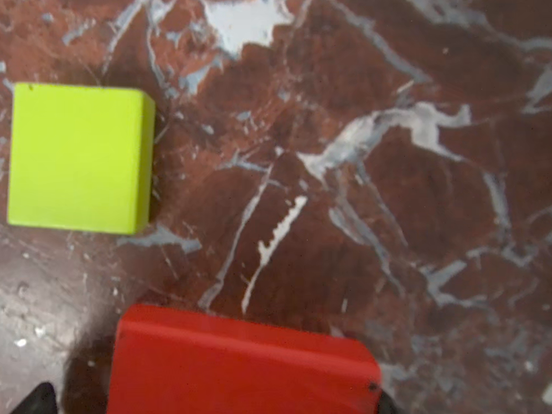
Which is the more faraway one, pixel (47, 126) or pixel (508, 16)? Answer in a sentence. Pixel (508, 16), it's more distant.
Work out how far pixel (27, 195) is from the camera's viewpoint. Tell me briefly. Depth: 3.0 inches.
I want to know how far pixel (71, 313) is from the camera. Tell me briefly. Maybe 3.7 inches.
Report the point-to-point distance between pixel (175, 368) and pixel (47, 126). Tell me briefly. Around 2.3 inches, point to point.
